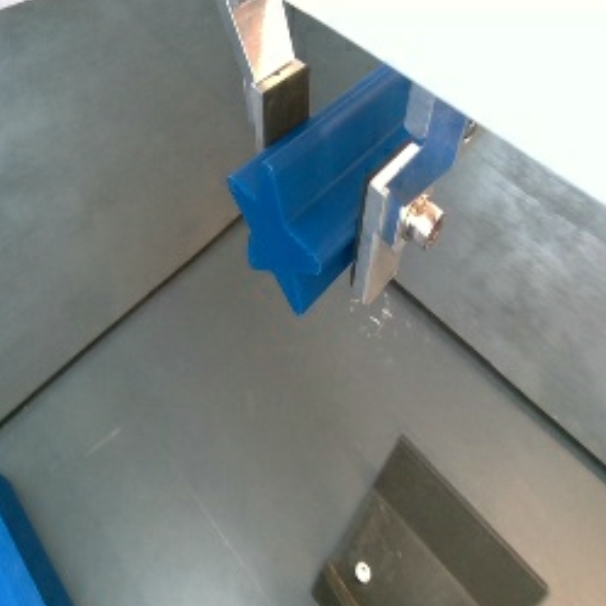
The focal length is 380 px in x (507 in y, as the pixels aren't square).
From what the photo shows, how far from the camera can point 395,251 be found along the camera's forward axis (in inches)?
4.37

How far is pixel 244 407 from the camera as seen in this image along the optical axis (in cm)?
33.7

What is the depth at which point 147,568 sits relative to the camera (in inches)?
10.79

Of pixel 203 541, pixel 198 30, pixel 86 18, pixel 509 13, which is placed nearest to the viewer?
pixel 509 13

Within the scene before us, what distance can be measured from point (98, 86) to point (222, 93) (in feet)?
0.404

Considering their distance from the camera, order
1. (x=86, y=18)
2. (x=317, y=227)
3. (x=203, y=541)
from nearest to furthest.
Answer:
(x=317, y=227), (x=203, y=541), (x=86, y=18)

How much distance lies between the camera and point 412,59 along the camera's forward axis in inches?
3.05

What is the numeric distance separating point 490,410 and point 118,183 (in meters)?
0.382

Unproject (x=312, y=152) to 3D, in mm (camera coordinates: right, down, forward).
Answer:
(3, -36, 123)

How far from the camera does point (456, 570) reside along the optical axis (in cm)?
27.8

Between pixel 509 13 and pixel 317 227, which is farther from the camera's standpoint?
pixel 317 227

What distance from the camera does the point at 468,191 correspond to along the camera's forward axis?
1.229ft

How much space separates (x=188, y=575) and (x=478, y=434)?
0.258 meters

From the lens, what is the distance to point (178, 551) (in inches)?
11.05

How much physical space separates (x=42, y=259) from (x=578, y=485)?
1.582 feet

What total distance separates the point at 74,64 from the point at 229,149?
0.504ft

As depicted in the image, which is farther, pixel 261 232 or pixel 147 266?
pixel 147 266

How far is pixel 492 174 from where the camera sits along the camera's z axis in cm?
36.6

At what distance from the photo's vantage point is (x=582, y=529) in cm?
30.9

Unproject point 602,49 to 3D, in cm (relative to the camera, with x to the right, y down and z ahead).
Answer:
(4.5, -2.9, 5.8)

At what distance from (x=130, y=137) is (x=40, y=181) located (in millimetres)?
82

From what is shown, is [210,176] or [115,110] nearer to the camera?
[115,110]

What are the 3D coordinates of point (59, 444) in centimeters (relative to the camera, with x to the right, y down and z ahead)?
(-20.2, 8.8, 31.0)
